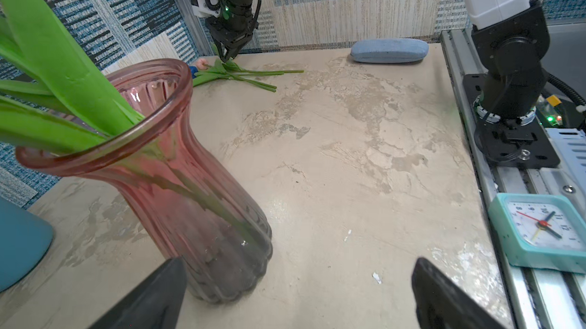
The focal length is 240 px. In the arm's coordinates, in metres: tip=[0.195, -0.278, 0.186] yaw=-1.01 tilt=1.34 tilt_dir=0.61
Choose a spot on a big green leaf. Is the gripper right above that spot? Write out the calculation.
Big green leaf: pixel (65, 69)
Going straight down, the gripper lands: below the image
Offset right in the image ≈ -0.102 m
Offset up in the image ≈ 0.075 m
Image right, in the arm's axes = (cos(yaw), sin(yaw)) = (cos(-1.01), sin(-1.01)) = (0.532, -0.847)
Image up, in the arm's axes = (-sin(yaw), cos(yaw)) = (0.847, 0.532)
Move = offset right * image right + offset up * image up = -0.102 * (0.532, -0.847) + 0.075 * (0.847, 0.532) = (0.009, 0.126) m
New position = tip + move = (0.195, -0.278) + (0.009, 0.126) = (0.204, -0.152) m
Distance to move = sqrt(0.009^2 + 0.126^2) = 0.126 m
Lined up (within 0.02 m)? 0.126 >= 0.02, so no
